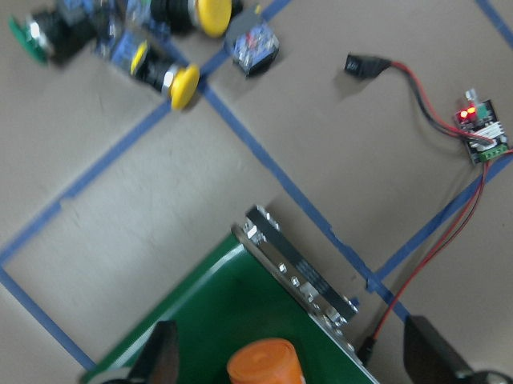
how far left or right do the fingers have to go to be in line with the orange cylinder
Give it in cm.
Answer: 0.7 cm to the left
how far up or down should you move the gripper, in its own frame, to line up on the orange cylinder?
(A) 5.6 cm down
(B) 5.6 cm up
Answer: A
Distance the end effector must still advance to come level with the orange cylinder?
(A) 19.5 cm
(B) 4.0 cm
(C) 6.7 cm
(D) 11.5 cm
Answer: C
